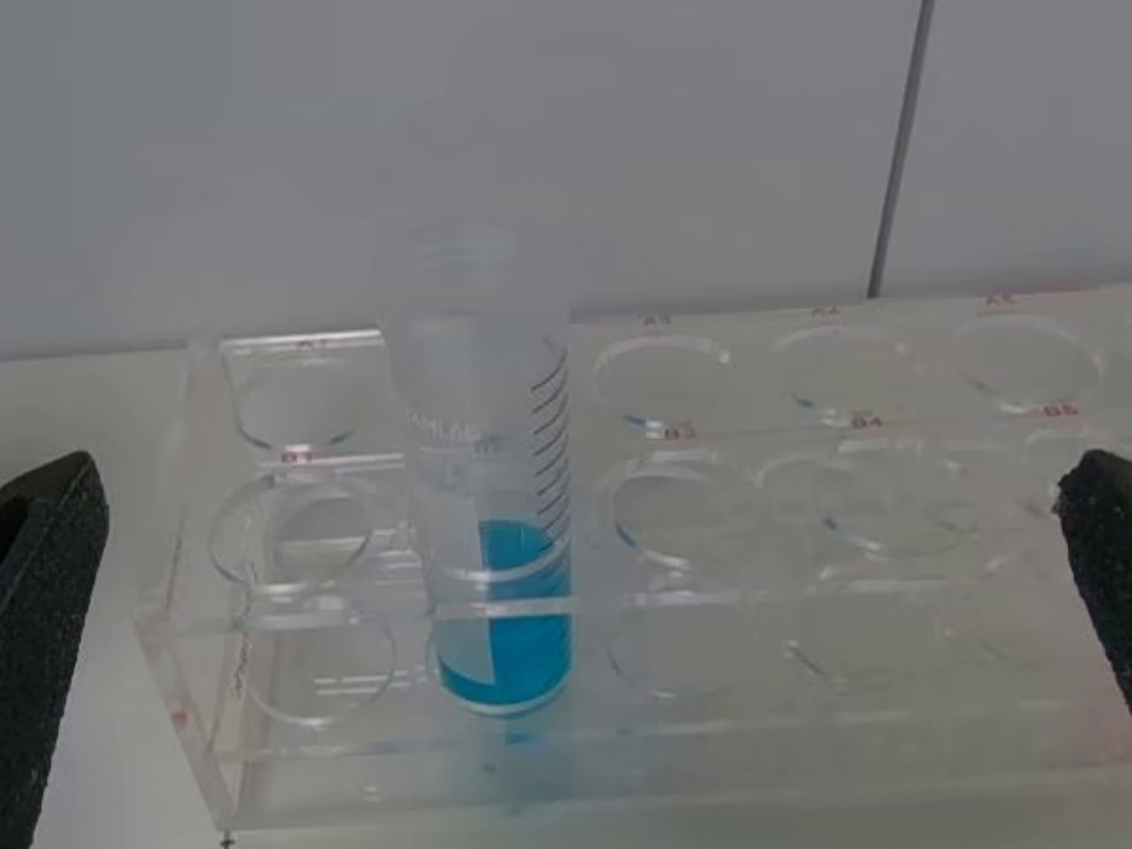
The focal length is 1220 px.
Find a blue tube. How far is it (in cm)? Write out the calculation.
Location: (488, 480)
Opposite edges: (412, 473), (569, 469)
Apparent size = sqrt((569 - 412)**2 + (473 - 469)**2) = 157 px
Actual size ~ 2.6 cm
Distance = focal length * actual size / apparent size = 1220 * 2.6 / 157 = 20.2 cm
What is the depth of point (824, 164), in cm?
35.3
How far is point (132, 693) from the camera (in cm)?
32.2
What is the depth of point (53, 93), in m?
0.330
